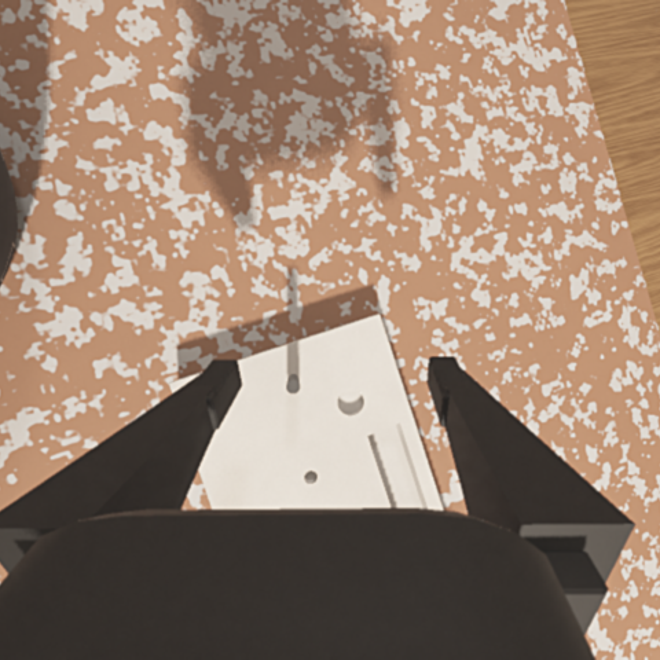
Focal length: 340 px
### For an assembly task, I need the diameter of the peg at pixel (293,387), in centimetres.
0.6

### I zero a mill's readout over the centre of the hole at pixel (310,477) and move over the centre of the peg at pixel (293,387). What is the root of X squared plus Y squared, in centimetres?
4.6

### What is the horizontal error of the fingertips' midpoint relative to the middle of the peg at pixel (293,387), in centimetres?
1.5

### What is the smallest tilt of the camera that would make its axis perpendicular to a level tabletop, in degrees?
6

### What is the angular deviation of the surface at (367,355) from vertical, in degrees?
90

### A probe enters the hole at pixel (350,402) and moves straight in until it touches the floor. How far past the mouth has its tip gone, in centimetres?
0.4

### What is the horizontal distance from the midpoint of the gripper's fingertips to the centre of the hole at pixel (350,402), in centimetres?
2.3

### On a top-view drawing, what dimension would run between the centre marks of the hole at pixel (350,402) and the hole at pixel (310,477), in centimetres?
3.9

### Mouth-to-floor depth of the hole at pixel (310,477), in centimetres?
0.5

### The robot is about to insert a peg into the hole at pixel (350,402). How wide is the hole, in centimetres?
1.3

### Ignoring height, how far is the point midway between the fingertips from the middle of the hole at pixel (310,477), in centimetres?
5.3

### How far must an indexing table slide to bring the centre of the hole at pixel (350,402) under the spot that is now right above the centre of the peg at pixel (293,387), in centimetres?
2.9

